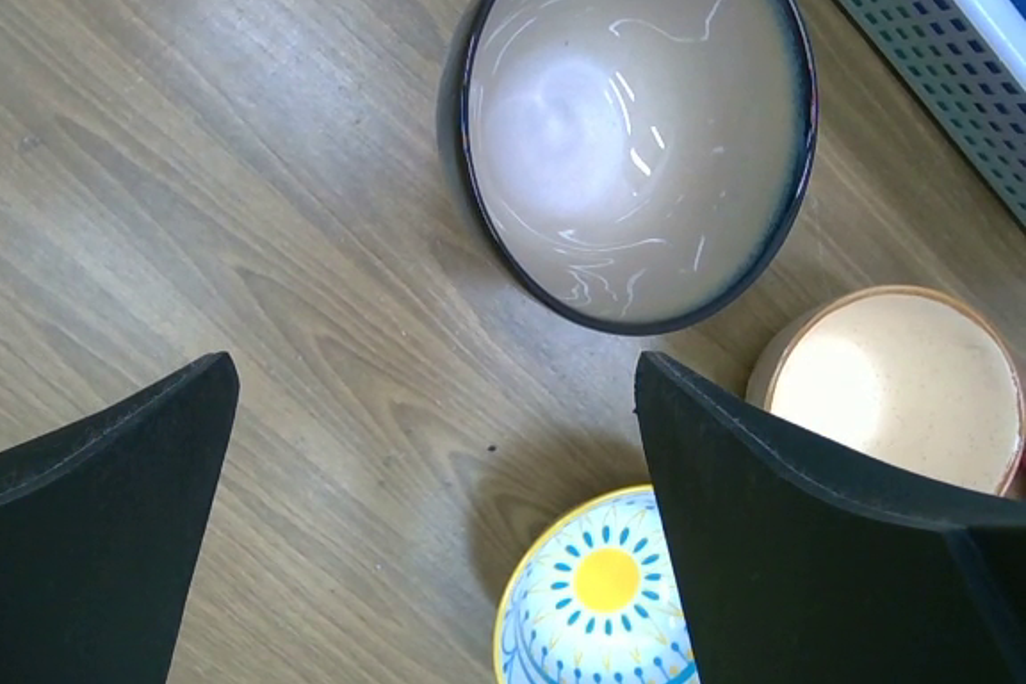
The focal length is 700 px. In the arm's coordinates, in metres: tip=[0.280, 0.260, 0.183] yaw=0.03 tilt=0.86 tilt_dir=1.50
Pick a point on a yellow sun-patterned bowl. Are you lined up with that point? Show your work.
Yellow sun-patterned bowl: pixel (588, 622)
Going straight down, the gripper lands at: (405, 316)
Gap right in the image ~ 0.083 m
Gap up in the image ~ -0.143 m
Image right, in the arm's axes = (cos(yaw), sin(yaw)) = (cos(0.03), sin(0.03)) = (1.000, 0.030)
Image up, in the arm's axes = (-sin(yaw), cos(yaw)) = (-0.030, 1.000)
Move = gap right * image right + gap up * image up = 0.083 * (1.000, 0.030) + (-0.143) * (-0.030, 1.000) = (0.087, -0.141) m
Target = tip + move = (0.280, 0.260) + (0.087, -0.141) = (0.367, 0.119) m
Distance to move = sqrt(0.087**2 + (-0.141)**2) = 0.166 m
Lined up (within 0.02 m)? 0.166 >= 0.02, so no
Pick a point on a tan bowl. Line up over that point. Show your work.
Tan bowl: pixel (896, 373)
Going straight down, the gripper lands at: (405, 316)
Gap right in the image ~ 0.224 m
Gap up in the image ~ -0.029 m
Image right, in the arm's axes = (cos(yaw), sin(yaw)) = (cos(0.03), sin(0.03)) = (1.000, 0.030)
Image up, in the arm's axes = (-sin(yaw), cos(yaw)) = (-0.030, 1.000)
Move = gap right * image right + gap up * image up = 0.224 * (1.000, 0.030) + (-0.029) * (-0.030, 1.000) = (0.225, -0.022) m
Target = tip + move = (0.280, 0.260) + (0.225, -0.022) = (0.505, 0.238) m
Distance to move = sqrt(0.225**2 + (-0.022)**2) = 0.226 m
Lined up before the move (within 0.02 m)? 0.226 >= 0.02, so no
